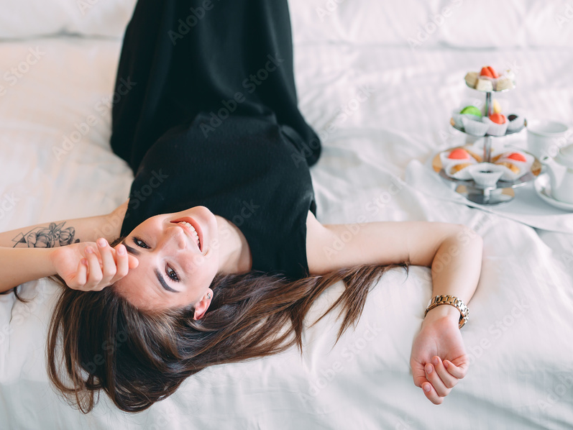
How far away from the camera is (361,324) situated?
3.29 ft

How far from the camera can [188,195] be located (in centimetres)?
120

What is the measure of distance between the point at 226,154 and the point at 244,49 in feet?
1.35

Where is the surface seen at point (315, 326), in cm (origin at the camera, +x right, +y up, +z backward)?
(5, -21, -101)

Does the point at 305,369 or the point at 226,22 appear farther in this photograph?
the point at 226,22

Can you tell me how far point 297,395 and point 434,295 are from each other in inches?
12.8

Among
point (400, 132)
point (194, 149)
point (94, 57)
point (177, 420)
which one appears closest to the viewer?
point (177, 420)

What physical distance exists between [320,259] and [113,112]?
0.81 meters

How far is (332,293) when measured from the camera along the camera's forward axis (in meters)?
1.07

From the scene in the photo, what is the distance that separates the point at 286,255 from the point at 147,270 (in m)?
0.31

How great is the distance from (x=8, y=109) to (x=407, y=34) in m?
1.31

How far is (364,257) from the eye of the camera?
1142 millimetres

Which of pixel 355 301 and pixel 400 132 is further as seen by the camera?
pixel 400 132

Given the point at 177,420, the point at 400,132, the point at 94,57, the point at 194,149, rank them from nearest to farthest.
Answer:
the point at 177,420 < the point at 194,149 < the point at 400,132 < the point at 94,57

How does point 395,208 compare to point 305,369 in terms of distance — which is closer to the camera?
point 305,369

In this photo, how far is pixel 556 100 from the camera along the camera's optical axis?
1.64 metres

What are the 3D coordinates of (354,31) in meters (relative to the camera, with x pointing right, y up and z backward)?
(0.24, 0.64, -1.91)

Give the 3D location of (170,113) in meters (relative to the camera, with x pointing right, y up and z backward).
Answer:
(-0.32, 0.28, -1.49)

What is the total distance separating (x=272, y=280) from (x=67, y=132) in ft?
2.67

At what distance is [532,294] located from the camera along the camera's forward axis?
1.02 metres

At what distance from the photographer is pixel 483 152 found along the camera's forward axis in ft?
4.40

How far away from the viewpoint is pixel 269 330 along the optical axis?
1.01m

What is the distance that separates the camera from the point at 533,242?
1.14m
